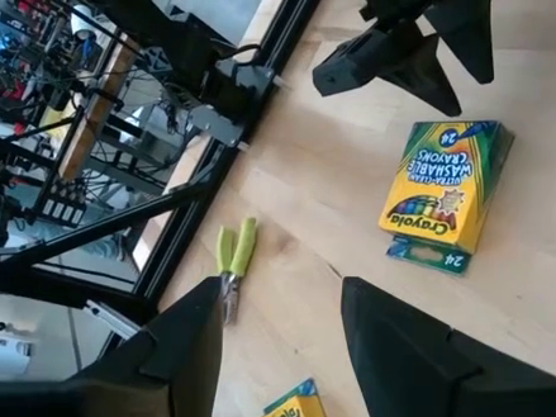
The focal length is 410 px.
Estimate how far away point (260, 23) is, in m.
0.719
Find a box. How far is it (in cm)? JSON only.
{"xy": [455, 156], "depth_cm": 31.9}
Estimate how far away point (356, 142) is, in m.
0.443
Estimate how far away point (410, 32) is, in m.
0.272
